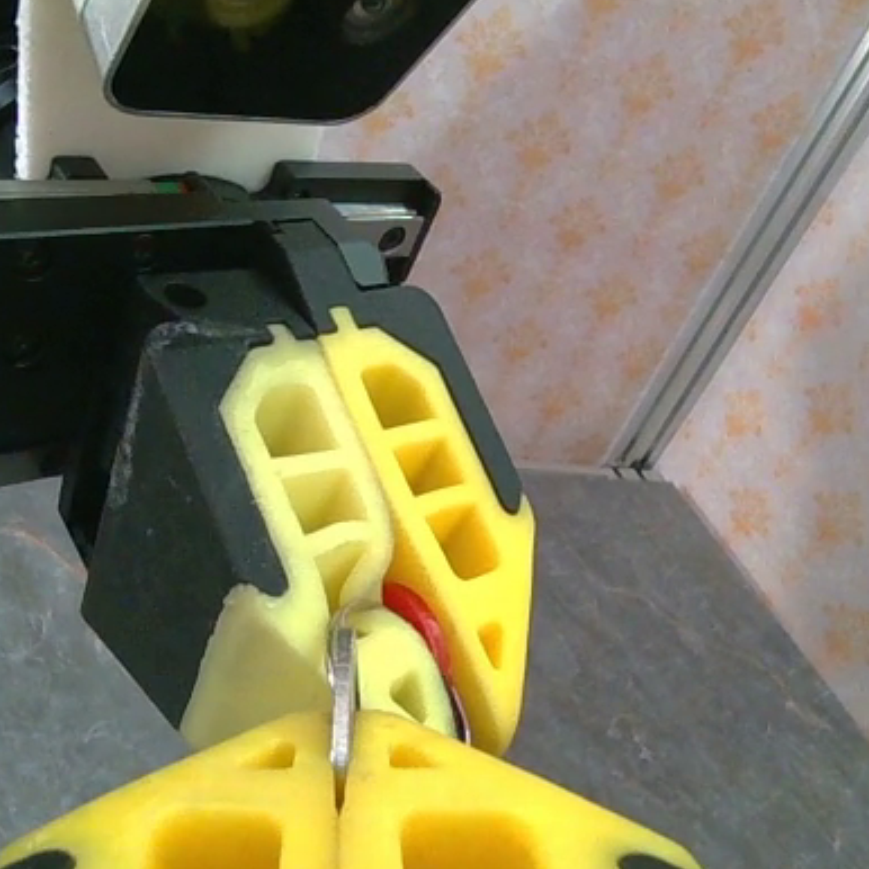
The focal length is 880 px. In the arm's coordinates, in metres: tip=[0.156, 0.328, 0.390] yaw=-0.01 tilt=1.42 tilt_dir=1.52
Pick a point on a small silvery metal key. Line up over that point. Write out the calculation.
Small silvery metal key: at (343, 692)
Spot straight below the gripper: below the picture
Offset right in the picture ≈ -0.003 m
Offset up in the picture ≈ 0.000 m
Picture right, in the arm's axes = (cos(yaw), sin(yaw)) = (cos(-0.01), sin(-0.01)) = (1.000, -0.010)
Picture up, in the arm's axes = (-sin(yaw), cos(yaw)) = (0.010, 1.000)
Move = offset right × picture right + offset up × picture up = -0.003 × (1.000, -0.010) + 0.000 × (0.010, 1.000) = (-0.003, 0.000) m
Target = tip + move = (0.156, 0.328) + (-0.003, 0.000) = (0.153, 0.328) m
Length of the move = √((-0.003)² + 0.000²) = 0.003 m
Lined up before the move (within 0.02 m)? 0.003 < 0.02, so yes
